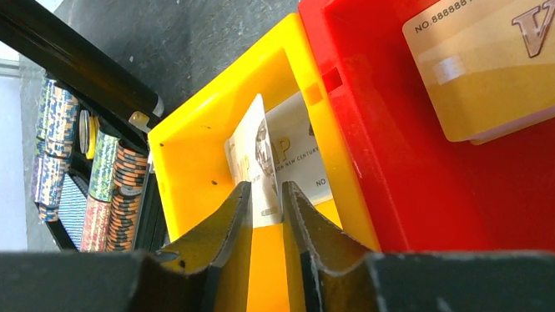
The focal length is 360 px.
Input: Holding the gripper still, which way must the tan printed card near column 516, row 43 be shifted, left or right as the camera sees it, to end up at the gripper?
(1) left
(2) right
Output: (1)
Input: Facing the same way as the lens, would the red bin near column 523, row 191 be off to your left or right?
(1) right
(2) left
Output: (1)
